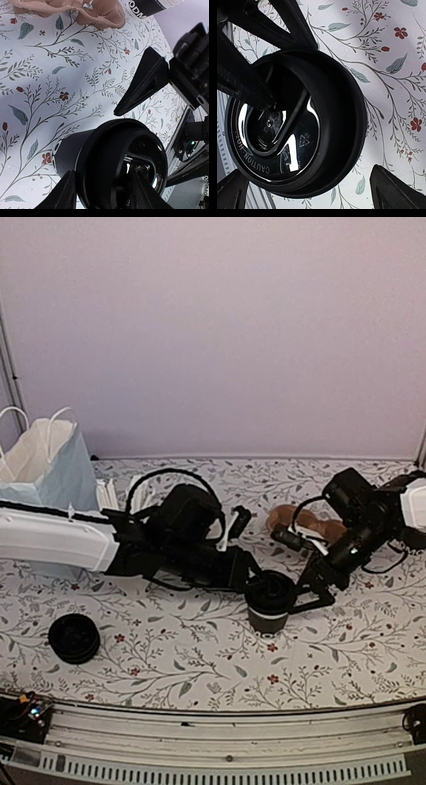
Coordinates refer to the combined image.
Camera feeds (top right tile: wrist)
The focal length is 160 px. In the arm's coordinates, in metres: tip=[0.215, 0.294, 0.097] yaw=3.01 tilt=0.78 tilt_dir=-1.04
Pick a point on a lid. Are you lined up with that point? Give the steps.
Lid: at (292, 140)
Where the gripper would land if it went straight down: (308, 177)
Error right in the picture ≈ 0.011 m, ignoring height (the point only appears left of the landing spot because of the viewpoint)
Error up in the picture ≈ 0.030 m
Picture right, in the arm's axes = (cos(yaw), sin(yaw)) = (cos(3.01), sin(3.01)) = (-0.991, 0.131)
Picture up, in the arm's axes = (-sin(yaw), cos(yaw)) = (-0.131, -0.991)
Move = error right × picture right + error up × picture up = 0.011 × (-0.991, 0.131) + 0.030 × (-0.131, -0.991) = (-0.015, -0.028) m
New position = tip + move = (0.215, 0.294) + (-0.015, -0.028) = (0.200, 0.266) m
Length of the move = √((-0.015)² + (-0.028)²) = 0.032 m
Lined up (within 0.02 m)? 0.032 ≥ 0.02, so no
